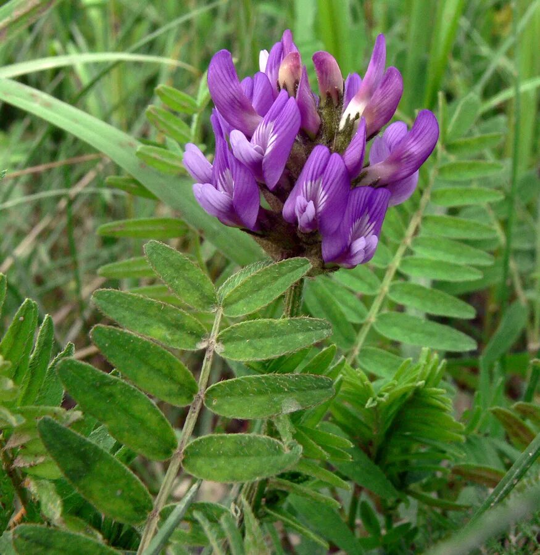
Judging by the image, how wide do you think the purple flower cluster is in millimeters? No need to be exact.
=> 28 mm
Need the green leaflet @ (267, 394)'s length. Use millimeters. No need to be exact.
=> 14 mm
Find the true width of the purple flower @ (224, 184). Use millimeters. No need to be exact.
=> 7 mm
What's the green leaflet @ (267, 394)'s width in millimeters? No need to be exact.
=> 5 mm
